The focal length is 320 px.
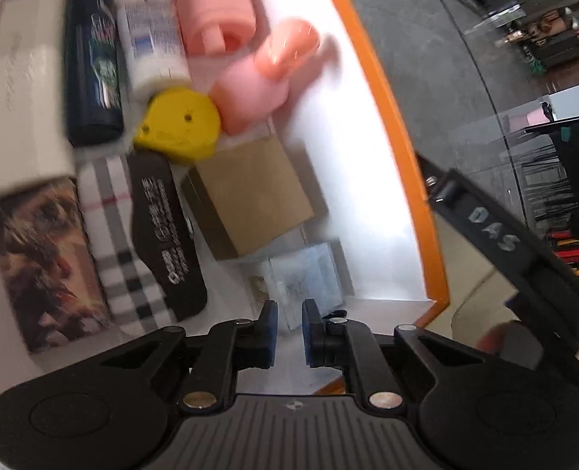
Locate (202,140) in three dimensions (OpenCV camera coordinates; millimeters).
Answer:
(-55, -60, 190)

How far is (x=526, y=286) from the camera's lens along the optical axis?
106mm

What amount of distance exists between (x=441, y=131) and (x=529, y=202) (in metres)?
1.191

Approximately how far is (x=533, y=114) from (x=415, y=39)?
1.675 meters

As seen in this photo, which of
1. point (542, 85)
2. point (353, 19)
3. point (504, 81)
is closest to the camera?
point (353, 19)

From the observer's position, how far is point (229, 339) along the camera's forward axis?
3.58 inches

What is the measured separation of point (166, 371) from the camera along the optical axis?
0.241ft

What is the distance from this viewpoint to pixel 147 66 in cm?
17.2

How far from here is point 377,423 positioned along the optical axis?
5.3 centimetres

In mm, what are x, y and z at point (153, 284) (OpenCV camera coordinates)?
(-76, 28, 165)

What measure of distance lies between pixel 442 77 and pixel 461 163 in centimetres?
43.9

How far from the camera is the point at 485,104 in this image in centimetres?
147.7

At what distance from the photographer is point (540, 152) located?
1953mm

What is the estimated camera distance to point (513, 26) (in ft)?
7.751

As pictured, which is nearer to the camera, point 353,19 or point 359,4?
point 353,19

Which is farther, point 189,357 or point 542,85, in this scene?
point 542,85

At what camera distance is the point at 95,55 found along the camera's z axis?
0.144m

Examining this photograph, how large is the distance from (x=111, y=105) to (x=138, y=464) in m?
0.179

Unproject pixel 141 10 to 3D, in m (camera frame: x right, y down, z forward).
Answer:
(-0.112, -0.168, 0.174)

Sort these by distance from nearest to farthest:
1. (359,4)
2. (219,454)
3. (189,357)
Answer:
(219,454), (189,357), (359,4)

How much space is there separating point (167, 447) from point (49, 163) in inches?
6.30

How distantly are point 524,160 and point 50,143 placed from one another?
2487 millimetres

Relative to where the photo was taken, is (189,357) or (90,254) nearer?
(189,357)
